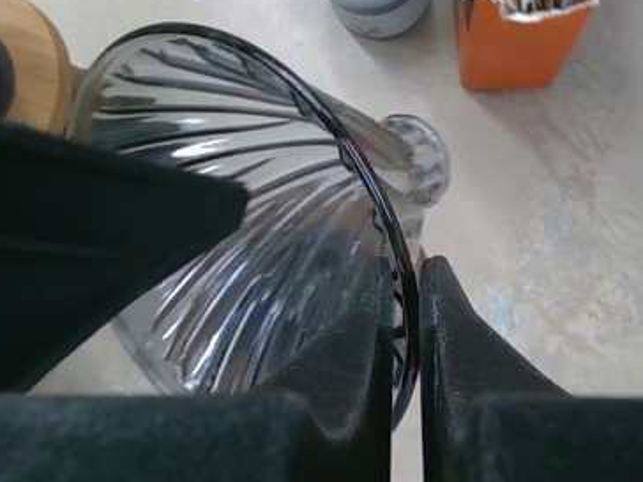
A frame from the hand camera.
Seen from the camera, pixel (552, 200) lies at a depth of 0.40 m.
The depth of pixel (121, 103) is 0.19 m.
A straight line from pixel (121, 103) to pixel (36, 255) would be 0.05 m long.
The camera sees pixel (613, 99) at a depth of 0.39 m.
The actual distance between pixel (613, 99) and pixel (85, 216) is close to 0.33 m.
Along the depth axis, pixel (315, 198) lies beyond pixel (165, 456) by 0.17 m.
